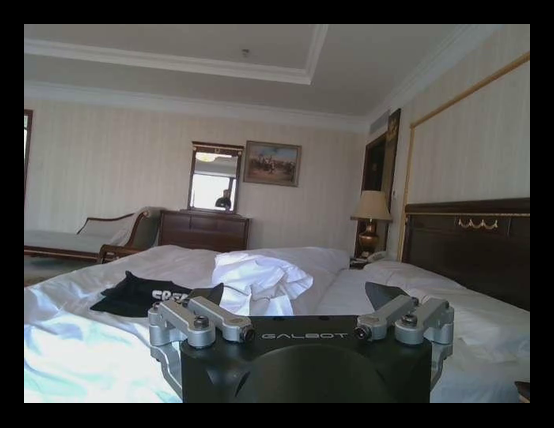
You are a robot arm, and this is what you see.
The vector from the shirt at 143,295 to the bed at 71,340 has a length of 0.31 m.
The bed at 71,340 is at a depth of 0.84 m.
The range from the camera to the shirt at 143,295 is 1.15 m.
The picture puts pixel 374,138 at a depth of 4.10 m.
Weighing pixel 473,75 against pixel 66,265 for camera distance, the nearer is pixel 473,75.
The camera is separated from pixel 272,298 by 0.96 m.
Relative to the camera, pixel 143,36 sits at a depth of 3.02 m.
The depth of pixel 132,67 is 3.46 m.
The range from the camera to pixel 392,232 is 3.19 m.
